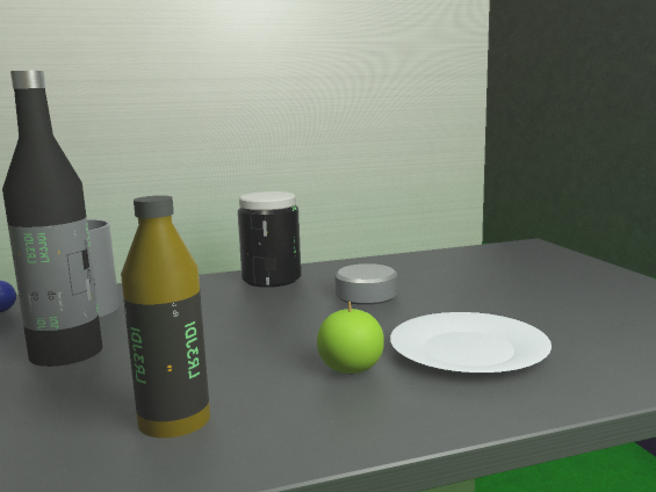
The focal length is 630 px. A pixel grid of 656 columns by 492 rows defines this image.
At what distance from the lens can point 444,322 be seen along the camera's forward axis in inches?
28.76

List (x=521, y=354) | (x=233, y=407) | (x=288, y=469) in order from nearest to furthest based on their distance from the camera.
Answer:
(x=288, y=469)
(x=233, y=407)
(x=521, y=354)

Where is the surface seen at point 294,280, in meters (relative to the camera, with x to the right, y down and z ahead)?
(-0.049, 0.050, 0.930)

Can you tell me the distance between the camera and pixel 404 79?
1.254 meters

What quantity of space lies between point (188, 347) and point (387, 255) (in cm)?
60.4

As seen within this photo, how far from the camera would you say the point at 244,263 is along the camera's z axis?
0.925 m

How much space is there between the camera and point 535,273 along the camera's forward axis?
94.8cm

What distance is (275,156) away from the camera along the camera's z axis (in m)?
1.213

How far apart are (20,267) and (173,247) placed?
244 millimetres

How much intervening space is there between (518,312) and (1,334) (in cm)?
63.1

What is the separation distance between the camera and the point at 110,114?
1113 mm

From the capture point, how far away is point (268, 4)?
3.769ft

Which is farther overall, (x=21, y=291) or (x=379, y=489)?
(x=21, y=291)

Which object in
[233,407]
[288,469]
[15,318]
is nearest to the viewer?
[288,469]

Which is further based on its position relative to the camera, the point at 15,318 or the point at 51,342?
the point at 15,318

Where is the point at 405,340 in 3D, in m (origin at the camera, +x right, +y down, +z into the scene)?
(0.084, 0.102, 0.678)

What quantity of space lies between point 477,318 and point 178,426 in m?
0.372

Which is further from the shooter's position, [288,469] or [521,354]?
[521,354]

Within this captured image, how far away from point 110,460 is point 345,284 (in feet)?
1.333

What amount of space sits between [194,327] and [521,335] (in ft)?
1.187

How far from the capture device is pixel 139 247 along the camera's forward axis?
49.7 cm

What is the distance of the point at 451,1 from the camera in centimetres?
124.7

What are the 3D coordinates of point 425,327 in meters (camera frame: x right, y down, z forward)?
(0.111, 0.093, 0.716)
